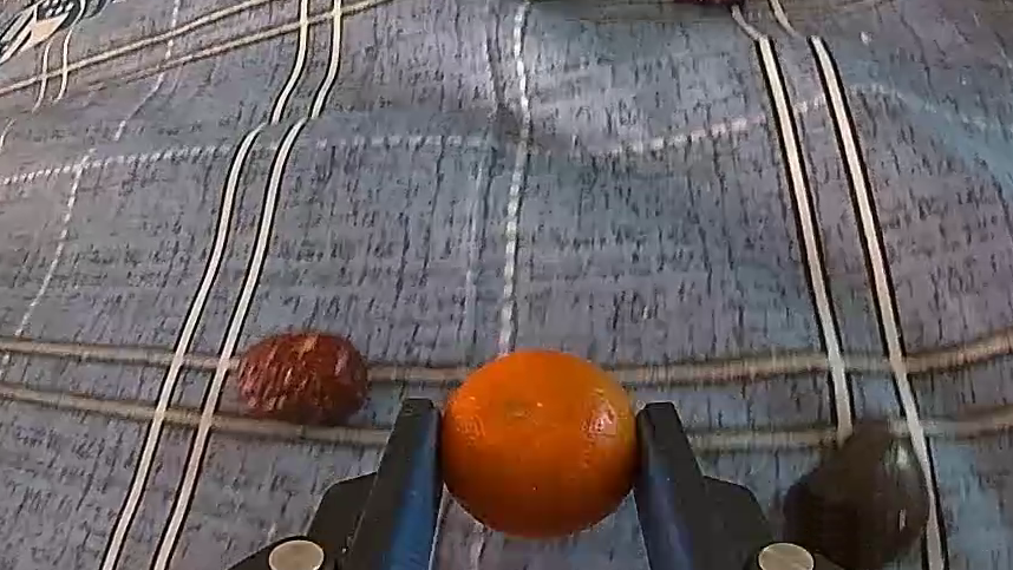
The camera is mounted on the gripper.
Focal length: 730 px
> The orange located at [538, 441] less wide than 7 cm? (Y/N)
Y
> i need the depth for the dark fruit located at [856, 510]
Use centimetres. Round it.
About 10 cm
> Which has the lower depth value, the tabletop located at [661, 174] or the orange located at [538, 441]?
The orange
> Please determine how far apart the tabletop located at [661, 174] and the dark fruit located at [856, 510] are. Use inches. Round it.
About 4 in
